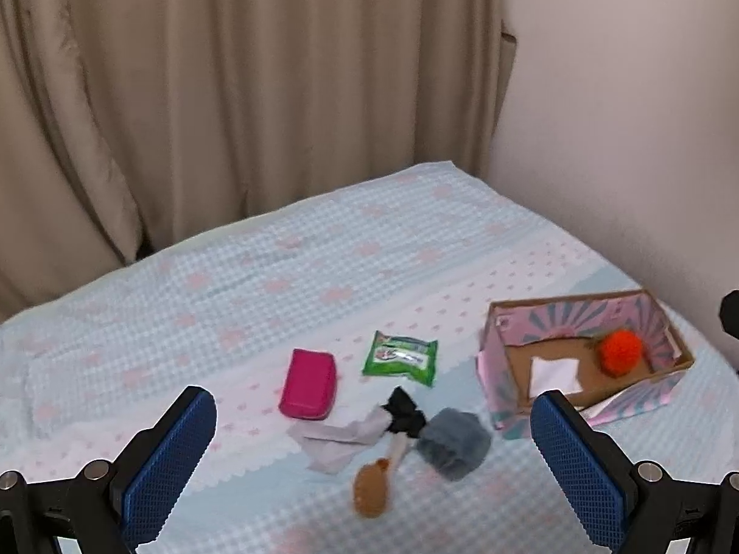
Suppose the orange pompom leans over sideways onto the grey plush. Which side of the orange pompom should be propped, right or left, camera's view? left
If the grey plush were pulled directly toward the pink pouch, would it move to the left or right in the image? left
Which way would a fan aimed from the orange pompom at the pink pouch push the air, right or left as seen by the camera? left
Which way, right or left, is the correct direction to pan the camera to centre the open cardboard box at (x=521, y=399)? right
